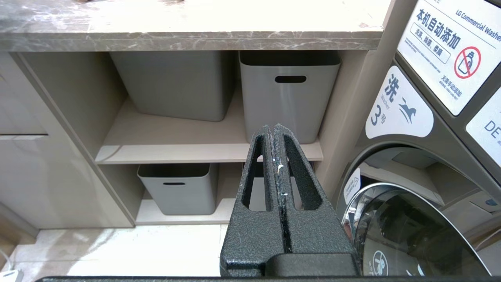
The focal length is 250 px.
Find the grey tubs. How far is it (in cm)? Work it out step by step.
Pixel: (290, 94)
Endpoints: (242, 97), (329, 97)
Apparent size = 329 - 242 = 87 px
Real size ~ 23.9 cm
Distance from the camera = focal length * real size / apparent size = 250 * 23.9 / 87 = 68.7 cm
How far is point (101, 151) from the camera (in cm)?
82.3
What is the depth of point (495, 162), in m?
0.252
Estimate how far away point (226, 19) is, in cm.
49.9
